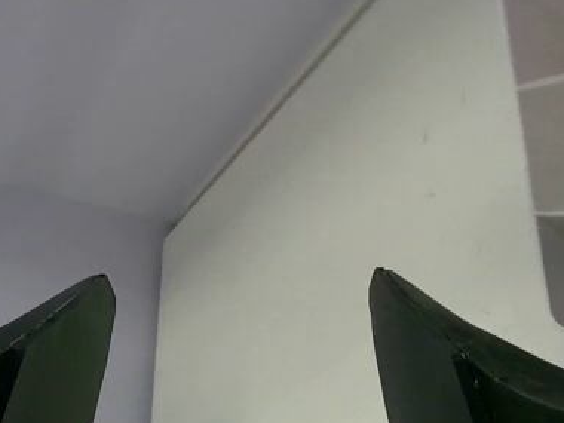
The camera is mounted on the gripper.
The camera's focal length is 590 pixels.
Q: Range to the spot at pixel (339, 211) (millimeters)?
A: That's 563 mm.
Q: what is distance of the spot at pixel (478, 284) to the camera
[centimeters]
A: That's 39.2 cm.
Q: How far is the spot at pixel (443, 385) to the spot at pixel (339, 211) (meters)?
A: It comes to 0.473 m.
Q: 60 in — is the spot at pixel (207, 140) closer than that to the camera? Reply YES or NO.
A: YES
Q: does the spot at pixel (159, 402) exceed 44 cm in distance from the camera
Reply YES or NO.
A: YES
